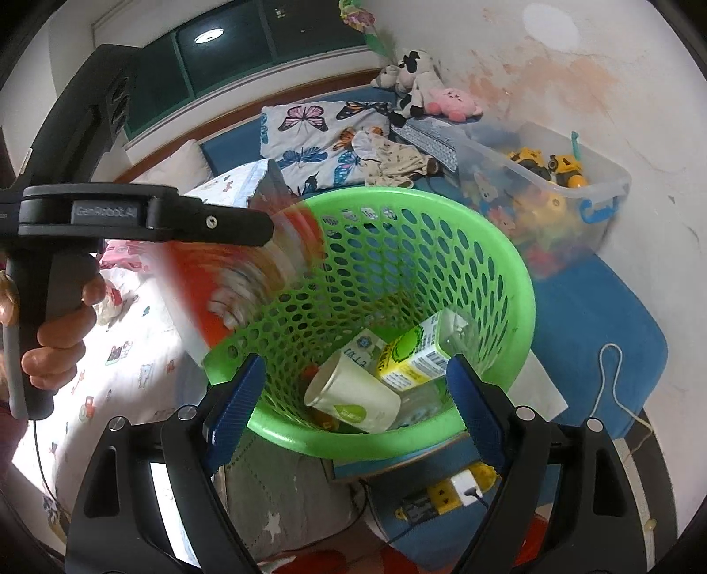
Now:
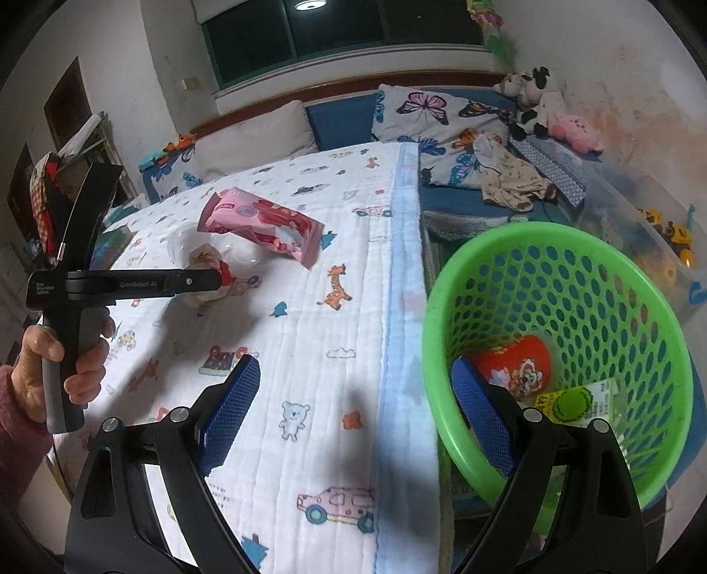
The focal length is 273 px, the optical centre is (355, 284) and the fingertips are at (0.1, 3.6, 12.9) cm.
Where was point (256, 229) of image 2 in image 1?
[128, 260]
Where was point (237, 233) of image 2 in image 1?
[120, 266]
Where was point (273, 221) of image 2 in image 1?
[137, 251]
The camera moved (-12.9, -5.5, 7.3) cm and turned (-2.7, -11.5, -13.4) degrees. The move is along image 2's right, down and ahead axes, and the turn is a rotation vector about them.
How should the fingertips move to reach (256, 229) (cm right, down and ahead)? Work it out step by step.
Match in image 1: (128, 260)
Lens distortion: too large to triangulate
Estimated depth ≈ 23.4 cm
Right of the camera ≈ -9.0 cm
Down from the camera ≈ -5.0 cm
Offset = (right, down, depth) - fingertips = (-9.0, -5.0, 23.4) - (0.1, 3.6, 12.9) = (-9.1, -8.6, 10.5) cm
Between the fingers? no
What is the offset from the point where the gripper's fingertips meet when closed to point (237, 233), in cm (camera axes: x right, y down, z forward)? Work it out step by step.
Match in image 1: (120, 266)
Lens distortion: too large to triangulate
Estimated depth ≈ 23.9 cm
Right of the camera ≈ -11.2 cm
Down from the camera ≈ -4.8 cm
Offset = (right, down, depth) - fingertips = (-11.2, -4.8, 23.9) - (0.1, 3.6, 12.9) = (-11.3, -8.4, 11.0) cm
Between the fingers? no
